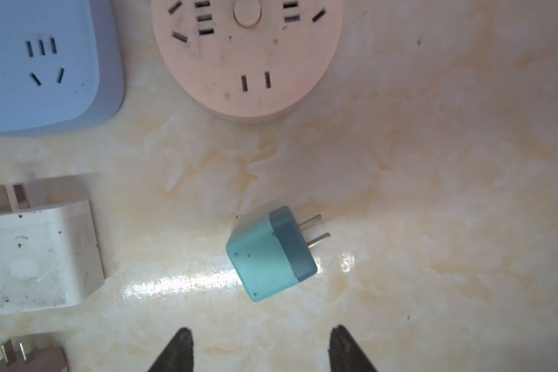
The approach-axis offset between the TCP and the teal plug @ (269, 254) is 6.3 centimetres.
